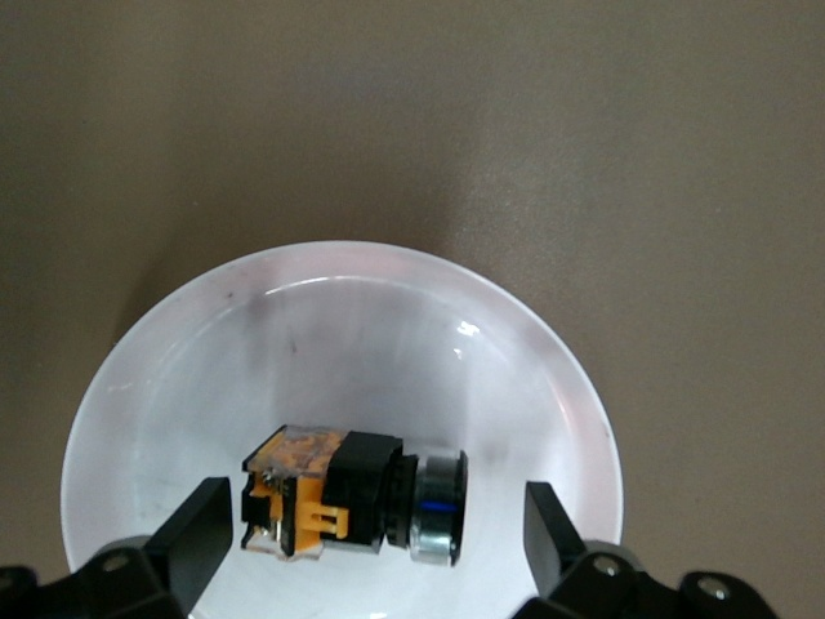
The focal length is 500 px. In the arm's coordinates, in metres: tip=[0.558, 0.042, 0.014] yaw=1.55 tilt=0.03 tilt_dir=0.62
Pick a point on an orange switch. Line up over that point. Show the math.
Orange switch: at (353, 508)
Where the gripper would land: (382, 493)
Offset right in the picture ≈ -0.008 m
Offset up in the picture ≈ 0.005 m (measured parallel to the ground, though from here the point appears below the landing spot)
Picture right, in the arm's axes = (cos(yaw), sin(yaw)) = (cos(1.55), sin(1.55)) = (0.021, 1.000)
Picture up, in the arm's axes = (-sin(yaw), cos(yaw)) = (-1.000, 0.021)
Move = offset right × picture right + offset up × picture up = -0.008 × (0.021, 1.000) + 0.005 × (-1.000, 0.021) = (-0.005, -0.008) m
New position = tip + move = (0.558, 0.042) + (-0.005, -0.008) = (0.553, 0.034) m
Length of the move = √((-0.005)² + (-0.008)²) = 0.009 m
Lined up to begin with (within 0.02 m)? 0.009 < 0.02, so yes
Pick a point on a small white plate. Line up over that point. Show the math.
Small white plate: at (335, 321)
Where the gripper would land: (382, 493)
Offset right in the picture ≈ -0.015 m
Offset up in the picture ≈ 0.055 m
Picture right, in the arm's axes = (cos(yaw), sin(yaw)) = (cos(1.55), sin(1.55)) = (0.021, 1.000)
Picture up, in the arm's axes = (-sin(yaw), cos(yaw)) = (-1.000, 0.021)
Move = offset right × picture right + offset up × picture up = -0.015 × (0.021, 1.000) + 0.055 × (-1.000, 0.021) = (-0.055, -0.014) m
New position = tip + move = (0.558, 0.042) + (-0.055, -0.014) = (0.503, 0.028) m
Length of the move = √((-0.055)² + (-0.014)²) = 0.057 m
Lined up to begin with (within 0.02 m)? 0.057 ≥ 0.02, so no
